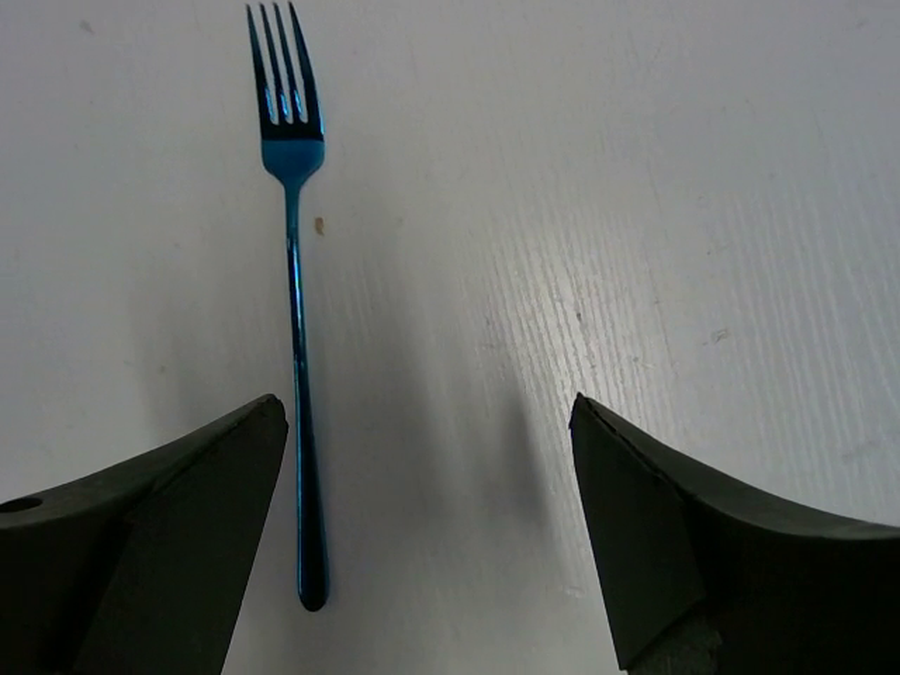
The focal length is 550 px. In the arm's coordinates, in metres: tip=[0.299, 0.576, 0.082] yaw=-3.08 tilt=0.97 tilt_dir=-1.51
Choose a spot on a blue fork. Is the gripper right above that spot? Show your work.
Blue fork: at (291, 130)
Where the gripper would land: (434, 403)
Gap right in the image: about -0.054 m
Gap up in the image: about 0.102 m
Image right, in the arm's axes = (cos(yaw), sin(yaw)) = (cos(-3.08), sin(-3.08)) = (-0.998, -0.062)
Image up, in the arm's axes = (-sin(yaw), cos(yaw)) = (0.062, -0.998)
Move = gap right * image right + gap up * image up = -0.054 * (-0.998, -0.062) + 0.102 * (0.062, -0.998) = (0.060, -0.098) m
Target = tip + move = (0.299, 0.576) + (0.060, -0.098) = (0.359, 0.478) m
Length of the move = sqrt(0.060^2 + (-0.098)^2) = 0.115 m
Lined up (within 0.02 m)? 0.115 >= 0.02, so no
